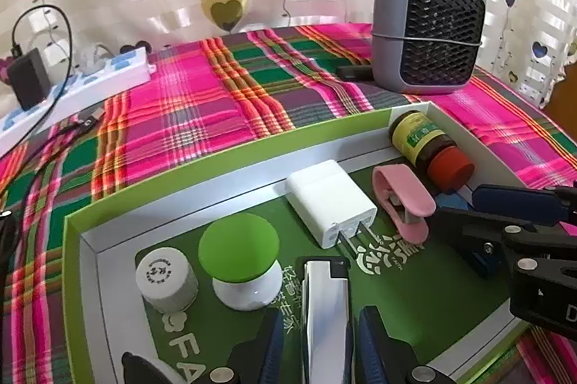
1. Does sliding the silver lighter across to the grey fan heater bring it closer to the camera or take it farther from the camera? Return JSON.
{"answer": "farther"}
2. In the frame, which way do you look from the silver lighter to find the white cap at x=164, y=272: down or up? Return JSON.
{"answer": "up"}
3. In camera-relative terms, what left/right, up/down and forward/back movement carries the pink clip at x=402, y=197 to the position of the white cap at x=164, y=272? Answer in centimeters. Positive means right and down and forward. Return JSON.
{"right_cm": -11.0, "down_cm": 3.5, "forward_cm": -2.7}
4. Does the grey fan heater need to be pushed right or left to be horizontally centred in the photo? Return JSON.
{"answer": "left"}
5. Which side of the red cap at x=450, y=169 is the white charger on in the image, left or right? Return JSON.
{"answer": "left"}
